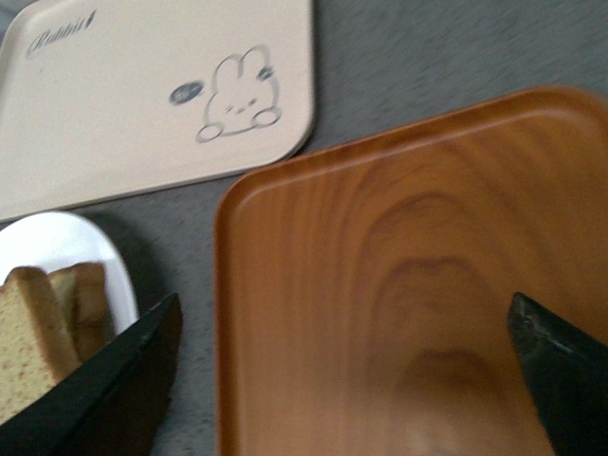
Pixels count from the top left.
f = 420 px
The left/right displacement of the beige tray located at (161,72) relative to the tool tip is 127 mm to the left.
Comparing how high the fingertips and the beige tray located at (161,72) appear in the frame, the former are lower.
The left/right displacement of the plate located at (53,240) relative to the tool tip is 188 mm to the left.
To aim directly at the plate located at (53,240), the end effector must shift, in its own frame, down.
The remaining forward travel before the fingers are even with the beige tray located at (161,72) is 287 mm.
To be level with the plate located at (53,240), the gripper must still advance 174 mm.
